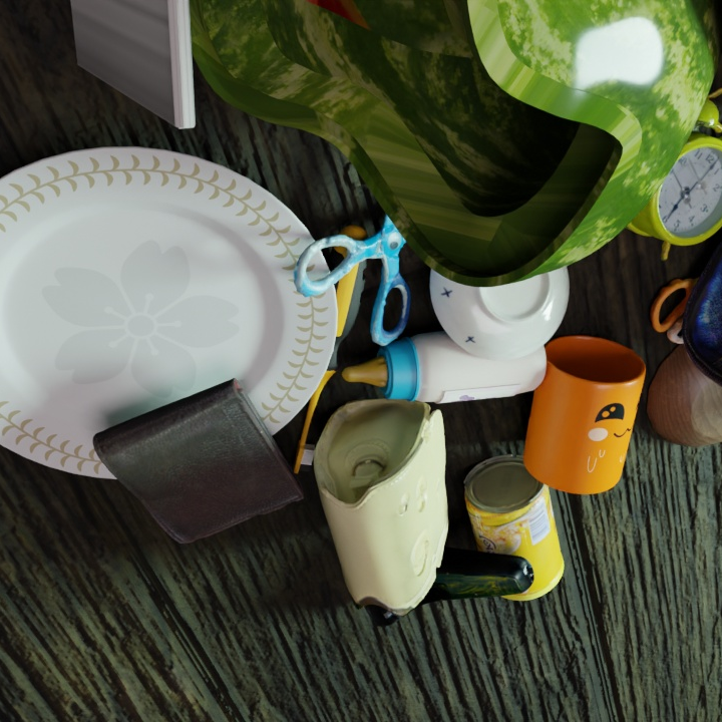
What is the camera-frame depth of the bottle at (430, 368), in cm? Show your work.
Edges: (344, 368), (546, 367)
True size across the view ≈ 14.3 cm
Size in the image = √((546 − 344)² + (368 − 367)²) = 202 px
Focal length ≈ 920 px
Depth = focal length × true size / size in the image = 920 × 14.3 / 202 = 65.1 cm
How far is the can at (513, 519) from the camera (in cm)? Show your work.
Edges: (500, 455), (529, 600)
True size across the view ≈ 11.9 cm
Size in the image = √((529 − 500)² + (600 − 455)²) = 148 px
Depth = focal length × true size / size in the image = 920 × 11.9 / 148 = 74.0 cm
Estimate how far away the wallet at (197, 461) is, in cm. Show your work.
Edges: (130, 492), (272, 436)
True size across the view ≈ 10.3 cm
Size in the image = √((272 − 130)² + (492 − 436)²) = 153 px
Depth = focal length × true size / size in the image = 920 × 10.3 / 153 = 61.9 cm
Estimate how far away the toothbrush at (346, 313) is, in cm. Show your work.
Edges: (347, 225), (299, 471)
True size across the view ≈ 17.2 cm
Size in the image = √((347 − 299)² + (471 − 225)²) = 251 px
Depth = focal length × true size / size in the image = 920 × 17.2 / 251 = 63.0 cm
